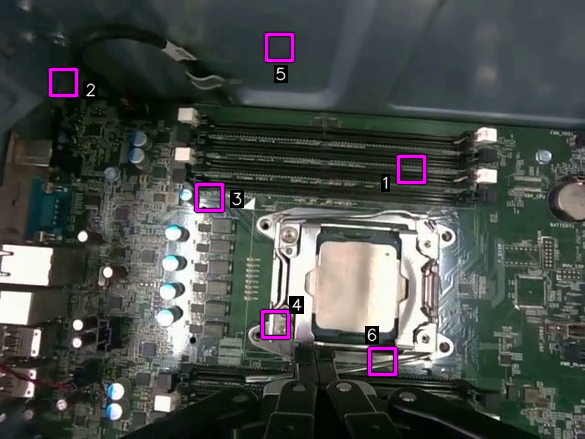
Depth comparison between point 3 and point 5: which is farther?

Point 3.

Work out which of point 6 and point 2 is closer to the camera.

Point 2.

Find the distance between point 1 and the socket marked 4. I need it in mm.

106 mm.

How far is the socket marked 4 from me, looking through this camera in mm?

178 mm.

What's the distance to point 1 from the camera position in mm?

190 mm.

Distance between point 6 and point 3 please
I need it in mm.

120 mm.

